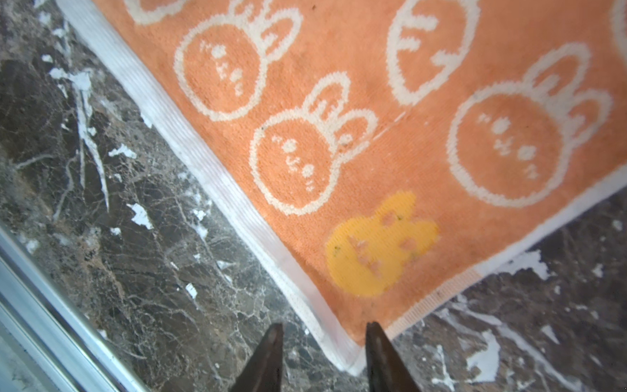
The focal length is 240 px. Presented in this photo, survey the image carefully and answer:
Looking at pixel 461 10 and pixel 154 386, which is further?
pixel 154 386

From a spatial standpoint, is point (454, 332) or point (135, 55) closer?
point (454, 332)

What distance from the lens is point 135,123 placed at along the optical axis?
5.91 inches

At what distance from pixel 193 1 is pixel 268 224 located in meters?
0.114

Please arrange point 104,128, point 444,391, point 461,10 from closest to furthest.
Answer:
1. point 461,10
2. point 444,391
3. point 104,128

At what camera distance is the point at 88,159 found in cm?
16.1

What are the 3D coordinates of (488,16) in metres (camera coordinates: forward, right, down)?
(0.101, 0.075, -0.072)

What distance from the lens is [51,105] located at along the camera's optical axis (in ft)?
0.532

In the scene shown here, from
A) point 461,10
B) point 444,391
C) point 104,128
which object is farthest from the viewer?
point 104,128

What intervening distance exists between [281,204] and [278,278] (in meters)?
0.040

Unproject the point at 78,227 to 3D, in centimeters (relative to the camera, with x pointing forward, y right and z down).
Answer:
(16.9, -15.8, 2.0)

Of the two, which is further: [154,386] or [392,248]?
[154,386]

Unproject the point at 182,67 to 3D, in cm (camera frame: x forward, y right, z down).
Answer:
(13.3, -7.0, -6.5)

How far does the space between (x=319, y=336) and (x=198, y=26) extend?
170 mm

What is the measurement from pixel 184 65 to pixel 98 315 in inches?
6.71

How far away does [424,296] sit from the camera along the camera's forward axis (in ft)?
0.395

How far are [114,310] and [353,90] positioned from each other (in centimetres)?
20.5

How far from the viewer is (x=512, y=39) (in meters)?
0.101

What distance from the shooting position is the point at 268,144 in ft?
0.425

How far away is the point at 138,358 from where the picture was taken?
0.170 meters

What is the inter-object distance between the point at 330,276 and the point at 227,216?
6.7 centimetres

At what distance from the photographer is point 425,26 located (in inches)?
4.11

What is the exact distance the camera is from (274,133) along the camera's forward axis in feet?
0.419
